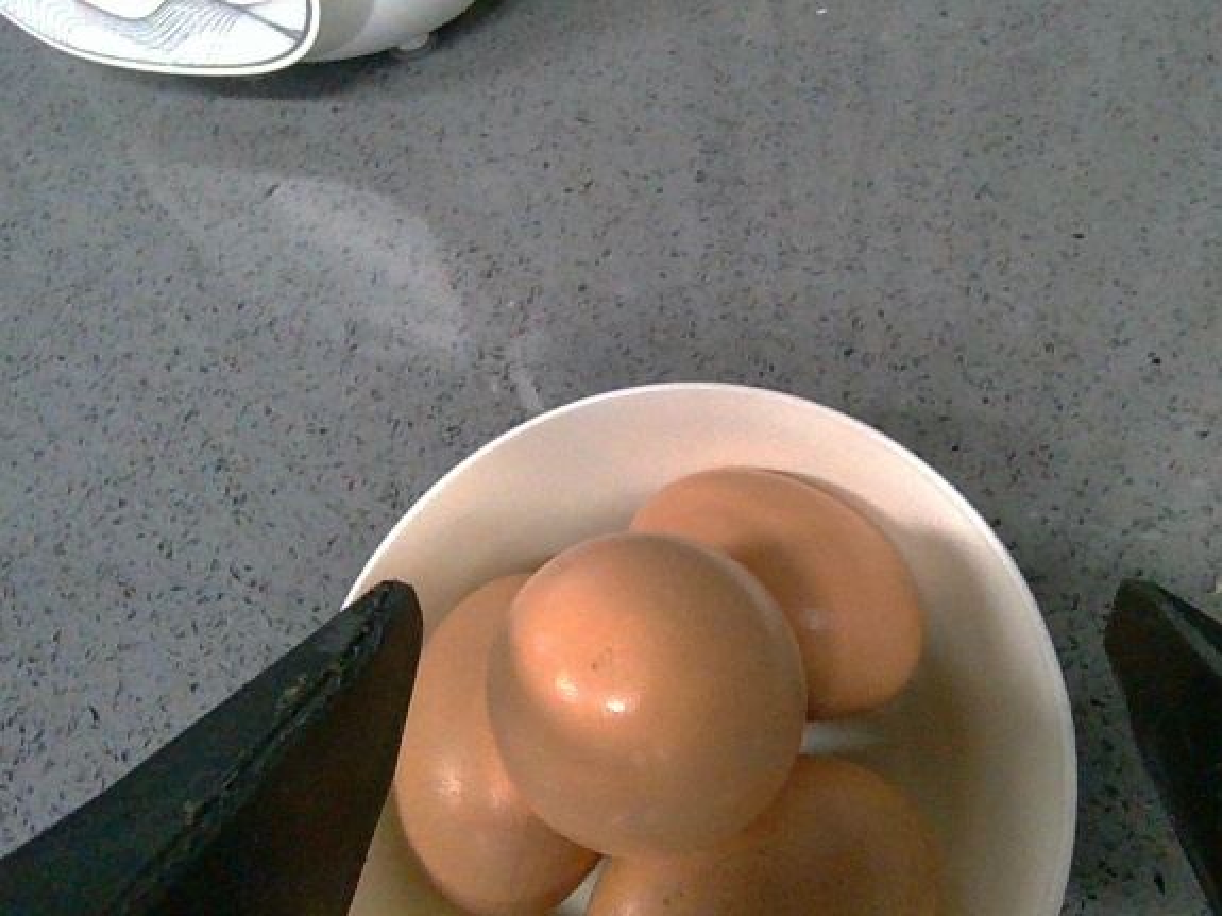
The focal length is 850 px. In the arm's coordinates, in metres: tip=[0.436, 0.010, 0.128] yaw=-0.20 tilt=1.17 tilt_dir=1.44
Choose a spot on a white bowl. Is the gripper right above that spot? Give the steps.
White bowl: pixel (1016, 766)
Going straight down, the gripper lands at: (748, 606)
Offset right in the image ≈ 0.035 m
Offset up in the image ≈ -0.008 m
Image right, in the arm's axes = (cos(yaw), sin(yaw)) = (cos(-0.20), sin(-0.20)) = (0.980, -0.199)
Image up, in the arm's axes = (-sin(yaw), cos(yaw)) = (0.199, 0.980)
Move = offset right × image right + offset up × image up = 0.035 × (0.980, -0.199) + (-0.008) × (0.199, 0.980) = (0.033, -0.015) m
New position = tip + move = (0.436, 0.010) + (0.033, -0.015) = (0.469, -0.005) m
Length of the move = √(0.033² + (-0.015)²) = 0.036 m
Lined up (within 0.02 m)? 0.036 ≥ 0.02, so no
